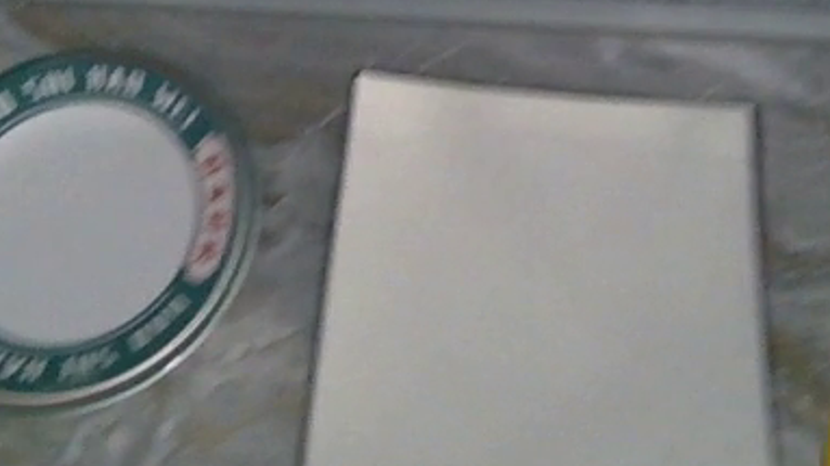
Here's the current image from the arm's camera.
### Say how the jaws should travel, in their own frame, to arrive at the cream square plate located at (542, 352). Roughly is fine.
3 in to the right / 9 in down / 11 in forward.

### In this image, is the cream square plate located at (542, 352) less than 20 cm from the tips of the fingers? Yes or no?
No.

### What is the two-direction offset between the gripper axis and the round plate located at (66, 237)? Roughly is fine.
7 in to the left / 7 in down.

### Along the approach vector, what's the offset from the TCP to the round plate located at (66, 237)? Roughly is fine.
About 12 in.

